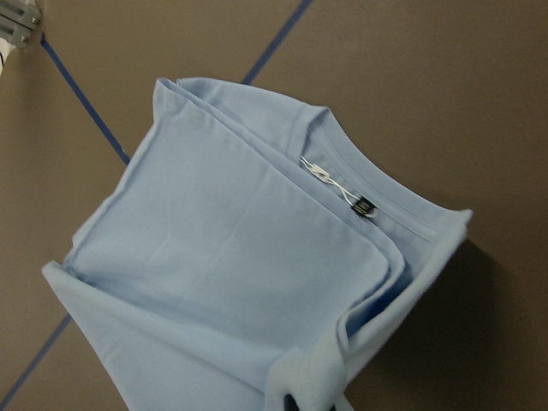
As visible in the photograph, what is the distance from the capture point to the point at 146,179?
446 mm

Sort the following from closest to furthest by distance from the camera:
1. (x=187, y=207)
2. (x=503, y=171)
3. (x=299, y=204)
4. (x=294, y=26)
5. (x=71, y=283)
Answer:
(x=503, y=171) → (x=299, y=204) → (x=294, y=26) → (x=187, y=207) → (x=71, y=283)

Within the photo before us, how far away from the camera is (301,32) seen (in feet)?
1.216

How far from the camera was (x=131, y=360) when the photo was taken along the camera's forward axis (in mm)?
425

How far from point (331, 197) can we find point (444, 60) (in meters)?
0.138

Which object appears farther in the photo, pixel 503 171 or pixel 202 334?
pixel 202 334

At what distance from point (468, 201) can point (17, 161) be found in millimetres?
604

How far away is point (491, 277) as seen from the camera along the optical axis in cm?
27.4

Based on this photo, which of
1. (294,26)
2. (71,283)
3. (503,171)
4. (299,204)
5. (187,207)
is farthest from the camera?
(71,283)

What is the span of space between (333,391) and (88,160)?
438 millimetres

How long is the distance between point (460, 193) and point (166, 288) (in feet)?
0.966

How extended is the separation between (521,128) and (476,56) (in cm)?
6.4

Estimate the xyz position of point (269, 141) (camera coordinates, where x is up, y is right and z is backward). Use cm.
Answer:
(5.9, -0.5, -37.4)

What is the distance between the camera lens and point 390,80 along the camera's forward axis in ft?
1.066

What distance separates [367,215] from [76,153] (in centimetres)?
39.4

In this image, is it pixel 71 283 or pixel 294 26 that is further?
pixel 71 283

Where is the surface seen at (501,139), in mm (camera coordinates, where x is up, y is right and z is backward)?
(46, 161, -281)

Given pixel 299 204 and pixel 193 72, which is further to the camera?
pixel 193 72

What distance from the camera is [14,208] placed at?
57.4 cm

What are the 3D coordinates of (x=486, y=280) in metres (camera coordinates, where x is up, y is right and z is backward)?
(-0.053, 0.147, -0.275)

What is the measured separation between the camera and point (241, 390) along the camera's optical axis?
0.355 metres

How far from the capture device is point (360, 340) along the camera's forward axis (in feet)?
0.809
